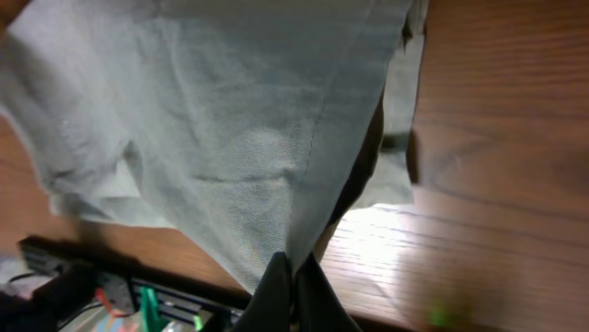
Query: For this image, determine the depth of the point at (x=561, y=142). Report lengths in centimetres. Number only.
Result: 20.0
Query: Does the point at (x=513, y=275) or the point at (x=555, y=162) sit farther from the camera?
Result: point at (x=513, y=275)
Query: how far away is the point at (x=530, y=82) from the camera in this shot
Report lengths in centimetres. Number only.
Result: 19.8
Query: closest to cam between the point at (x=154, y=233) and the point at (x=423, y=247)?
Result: point at (x=423, y=247)
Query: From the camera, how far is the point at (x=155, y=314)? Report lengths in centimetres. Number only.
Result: 42.0
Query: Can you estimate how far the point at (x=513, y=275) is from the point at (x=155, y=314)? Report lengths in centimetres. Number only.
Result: 43.2
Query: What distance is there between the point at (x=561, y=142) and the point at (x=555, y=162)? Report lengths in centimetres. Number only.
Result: 1.5
